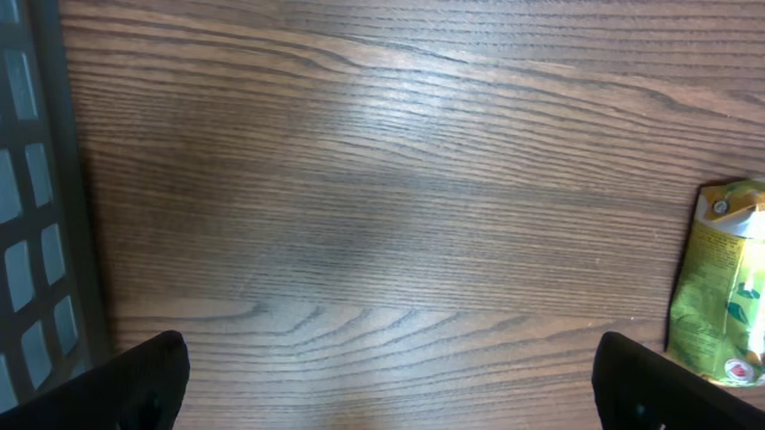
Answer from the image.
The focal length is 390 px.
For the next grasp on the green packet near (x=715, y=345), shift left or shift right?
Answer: right
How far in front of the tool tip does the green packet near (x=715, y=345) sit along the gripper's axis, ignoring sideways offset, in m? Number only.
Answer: 0.123
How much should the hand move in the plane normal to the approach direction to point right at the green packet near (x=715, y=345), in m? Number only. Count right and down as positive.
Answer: (0.223, 0.120)
